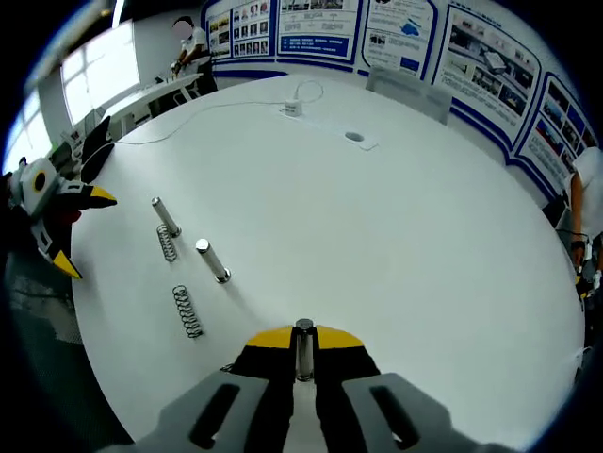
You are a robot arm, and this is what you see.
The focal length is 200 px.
Can you tell how far the surface at (150, 148) is from the camera? [centimeters]
~34.5 cm
Now find how far the surface at (417, 164) is from the surface at (150, 148). [centimeters]
~61.2 cm
What's the difference between how far the surface at (374, 204) is and how far the surface at (419, 350) is from the camera? [centimeters]
~11.0 cm
Is the surface at (281, 174) nearer to the camera than the surface at (342, 111), or the other way round?
the surface at (281, 174)
40 cm: is the surface at (331, 161) farther than that from the camera? True or false?
false
Depth to the surface at (417, 164), please. [centimeters]
~33.8 cm
How far is it from the surface at (342, 111) over to the surface at (281, 174)? [centimeters]
~34.4 cm
